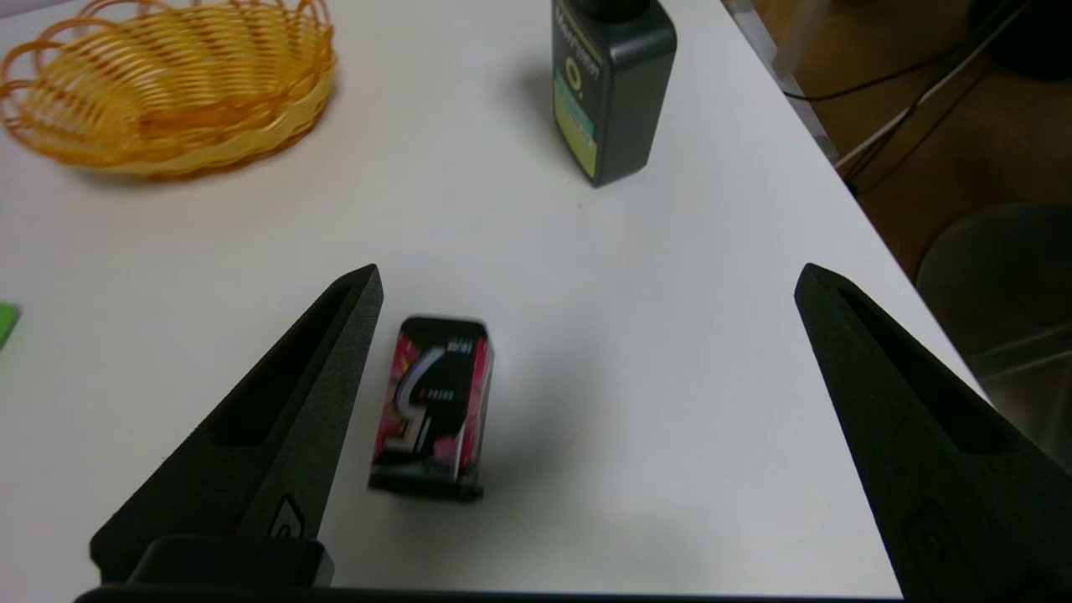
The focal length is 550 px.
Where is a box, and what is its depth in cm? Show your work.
Location: (433, 407)
Edge pixels: (423, 494), (445, 318)
Apparent span = √((445 − 423)² + (494 − 318)²) = 177 px
Physical span ≈ 7.5 cm
Distance = focal length × physical span / apparent span = 550 × 7.5 / 177 = 23.3 cm
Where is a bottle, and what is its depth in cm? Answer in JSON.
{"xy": [610, 93], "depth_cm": 23.7}
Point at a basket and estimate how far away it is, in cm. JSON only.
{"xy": [162, 89], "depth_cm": 32.7}
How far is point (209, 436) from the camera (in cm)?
7.3
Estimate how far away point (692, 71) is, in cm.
34.5
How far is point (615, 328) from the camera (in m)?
0.285
